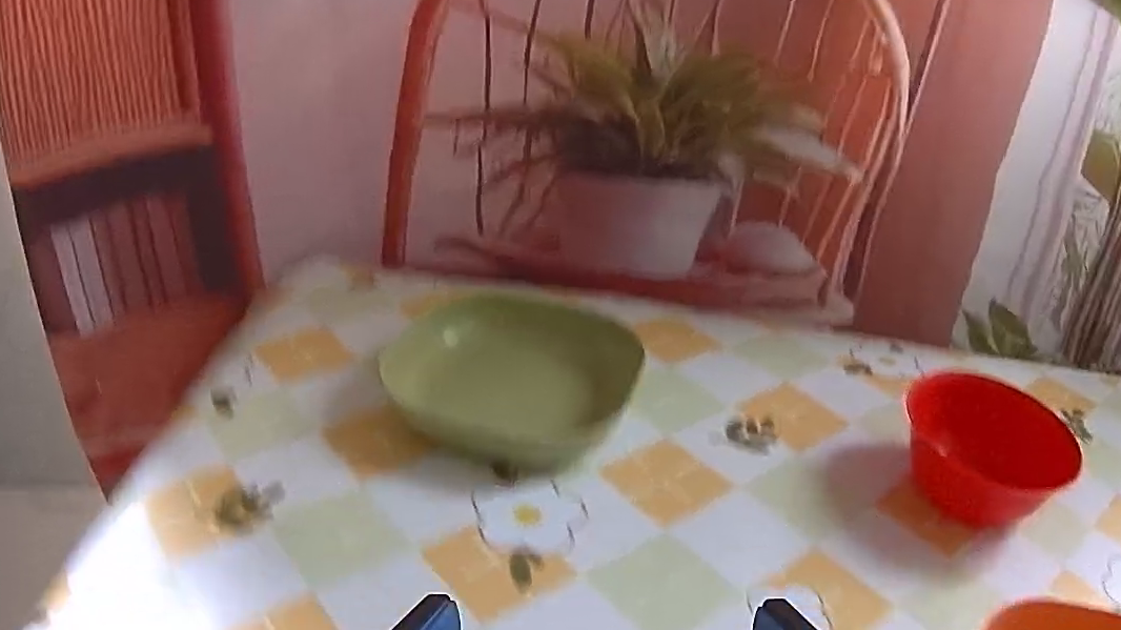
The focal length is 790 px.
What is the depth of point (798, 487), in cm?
45.0
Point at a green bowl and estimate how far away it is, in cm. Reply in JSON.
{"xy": [521, 382], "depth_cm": 49.9}
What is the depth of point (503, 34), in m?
0.53
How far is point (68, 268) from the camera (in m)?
0.56
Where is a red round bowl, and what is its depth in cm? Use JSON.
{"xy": [987, 452], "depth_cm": 47.0}
